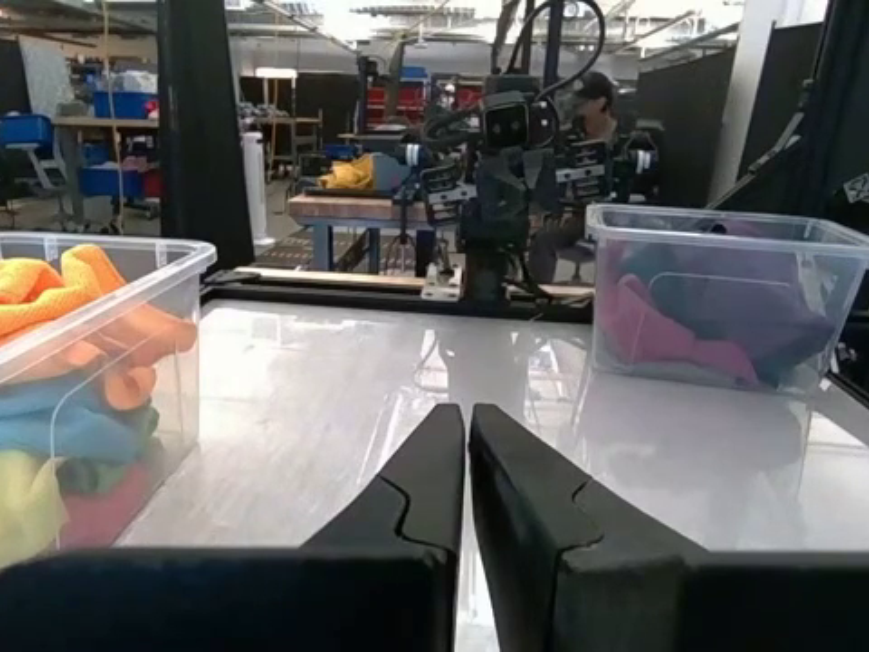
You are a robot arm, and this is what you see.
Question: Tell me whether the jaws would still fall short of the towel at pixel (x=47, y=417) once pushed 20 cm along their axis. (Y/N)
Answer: N

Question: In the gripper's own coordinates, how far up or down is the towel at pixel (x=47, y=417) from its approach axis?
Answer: down 8.3 cm

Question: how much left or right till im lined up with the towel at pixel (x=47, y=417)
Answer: left 19.3 cm

